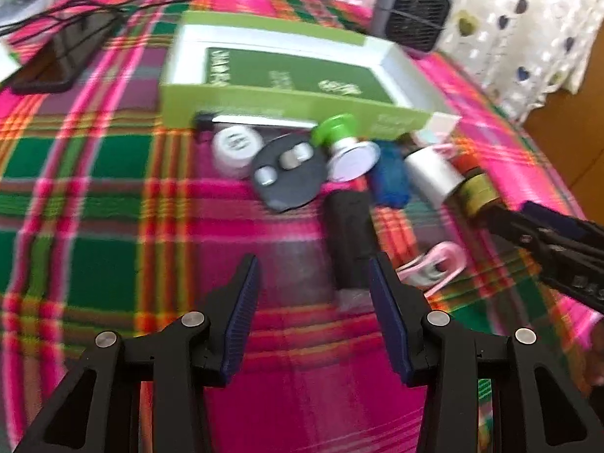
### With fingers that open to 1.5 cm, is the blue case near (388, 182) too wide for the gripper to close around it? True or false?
true

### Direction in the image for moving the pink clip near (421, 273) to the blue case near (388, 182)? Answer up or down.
up

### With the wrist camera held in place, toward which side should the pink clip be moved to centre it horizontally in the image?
left

